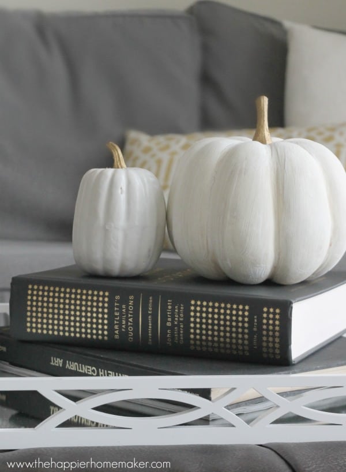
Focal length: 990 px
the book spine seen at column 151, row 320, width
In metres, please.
I'd put it at 0.057 m.
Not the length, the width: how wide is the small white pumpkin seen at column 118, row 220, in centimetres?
It measures about 8.1 cm.
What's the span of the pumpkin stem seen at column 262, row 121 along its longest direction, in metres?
It's about 0.043 m long.
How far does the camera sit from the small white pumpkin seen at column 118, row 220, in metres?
Close to 0.881 m.
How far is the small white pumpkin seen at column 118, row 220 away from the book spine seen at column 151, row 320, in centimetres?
That's roughly 10.2 cm.
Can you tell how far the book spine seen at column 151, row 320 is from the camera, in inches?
The camera is 32.8 in from the book spine seen at column 151, row 320.
